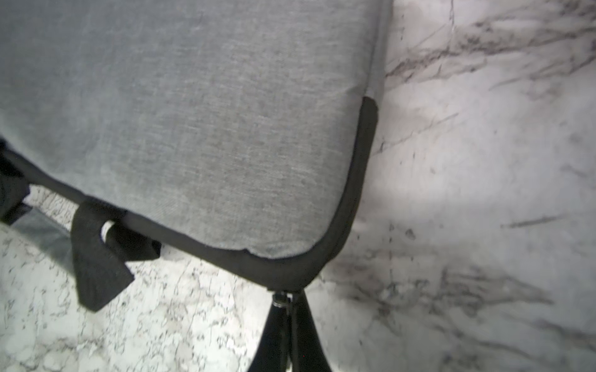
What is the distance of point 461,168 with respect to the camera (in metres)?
0.112

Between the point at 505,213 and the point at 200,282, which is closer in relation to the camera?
the point at 505,213

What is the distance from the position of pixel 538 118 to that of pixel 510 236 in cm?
5.6

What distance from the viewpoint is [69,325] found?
0.190m

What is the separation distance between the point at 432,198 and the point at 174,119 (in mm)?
138

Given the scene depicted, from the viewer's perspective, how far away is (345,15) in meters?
0.107

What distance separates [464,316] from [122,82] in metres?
0.211

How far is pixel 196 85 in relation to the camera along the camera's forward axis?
104 mm

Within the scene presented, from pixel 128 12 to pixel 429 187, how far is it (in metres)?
0.207

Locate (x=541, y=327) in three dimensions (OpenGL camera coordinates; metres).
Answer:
(0.103, -0.056, -0.093)

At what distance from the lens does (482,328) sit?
0.099 meters

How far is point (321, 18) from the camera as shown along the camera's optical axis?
10.4cm

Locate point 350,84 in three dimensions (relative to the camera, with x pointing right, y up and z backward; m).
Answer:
(0.025, 0.044, -0.100)

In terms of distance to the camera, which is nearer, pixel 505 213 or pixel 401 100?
pixel 505 213

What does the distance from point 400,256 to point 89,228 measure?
163 millimetres

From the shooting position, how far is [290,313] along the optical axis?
78mm

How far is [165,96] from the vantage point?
0.107 m

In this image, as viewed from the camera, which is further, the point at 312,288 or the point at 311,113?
the point at 312,288

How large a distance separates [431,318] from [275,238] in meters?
0.085

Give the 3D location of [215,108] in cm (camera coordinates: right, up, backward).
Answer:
(-3.9, 3.4, -9.8)

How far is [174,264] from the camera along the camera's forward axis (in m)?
0.163
